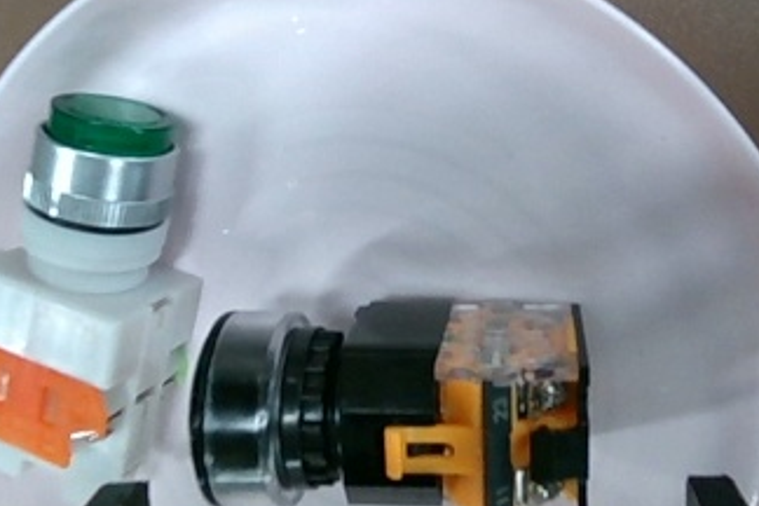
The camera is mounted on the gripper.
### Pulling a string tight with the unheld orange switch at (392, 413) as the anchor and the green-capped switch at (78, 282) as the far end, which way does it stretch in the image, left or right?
Left

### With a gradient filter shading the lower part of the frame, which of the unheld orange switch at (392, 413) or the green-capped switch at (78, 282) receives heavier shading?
The unheld orange switch

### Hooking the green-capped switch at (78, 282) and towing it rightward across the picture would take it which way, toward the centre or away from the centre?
Toward the centre

